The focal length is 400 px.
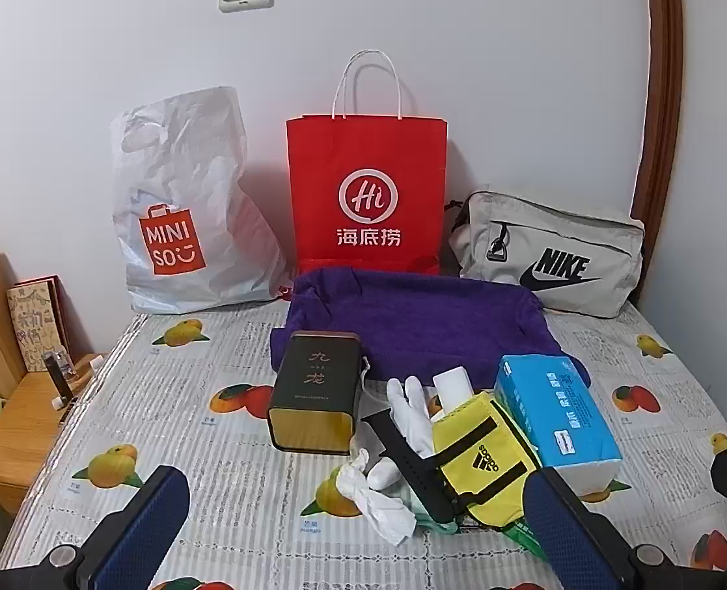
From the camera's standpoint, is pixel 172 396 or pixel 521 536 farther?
pixel 172 396

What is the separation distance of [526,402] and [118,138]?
1.901 feet

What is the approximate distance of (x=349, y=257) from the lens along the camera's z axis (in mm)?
628

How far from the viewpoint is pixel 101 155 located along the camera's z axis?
60.5 centimetres

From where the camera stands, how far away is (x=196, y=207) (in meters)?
0.48

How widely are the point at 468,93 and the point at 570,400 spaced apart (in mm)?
536

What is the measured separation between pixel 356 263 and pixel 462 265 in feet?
0.61

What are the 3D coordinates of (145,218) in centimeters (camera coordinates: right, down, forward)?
(-29.3, -11.3, 48.1)

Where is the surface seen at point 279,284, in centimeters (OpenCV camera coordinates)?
(-13.3, -1.8, 62.8)

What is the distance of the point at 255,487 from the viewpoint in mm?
325

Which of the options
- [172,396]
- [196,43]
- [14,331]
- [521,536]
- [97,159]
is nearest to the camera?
[521,536]

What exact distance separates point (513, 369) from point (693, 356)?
54.2cm

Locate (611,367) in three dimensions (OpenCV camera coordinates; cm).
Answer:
(35.6, 9.0, 48.6)

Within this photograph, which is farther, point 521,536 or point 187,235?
point 187,235

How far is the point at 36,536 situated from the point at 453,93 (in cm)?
84.0

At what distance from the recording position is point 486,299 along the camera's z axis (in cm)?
60.4

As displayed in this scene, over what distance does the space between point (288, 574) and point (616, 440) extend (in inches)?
14.92

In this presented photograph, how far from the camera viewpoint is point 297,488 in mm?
328

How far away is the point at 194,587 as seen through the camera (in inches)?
9.02

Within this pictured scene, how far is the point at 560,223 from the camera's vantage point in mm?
593

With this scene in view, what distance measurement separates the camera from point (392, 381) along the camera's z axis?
42.2 cm

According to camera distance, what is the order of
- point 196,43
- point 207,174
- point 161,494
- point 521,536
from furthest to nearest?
point 196,43 > point 207,174 > point 521,536 > point 161,494
